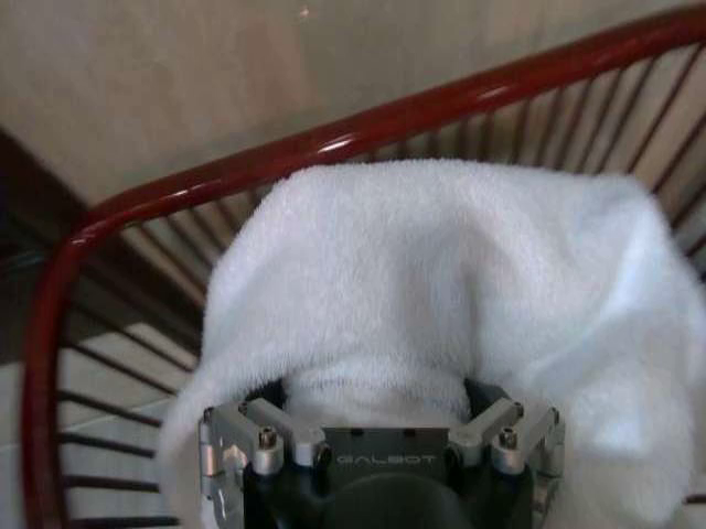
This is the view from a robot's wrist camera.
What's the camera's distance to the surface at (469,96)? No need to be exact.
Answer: 7 in
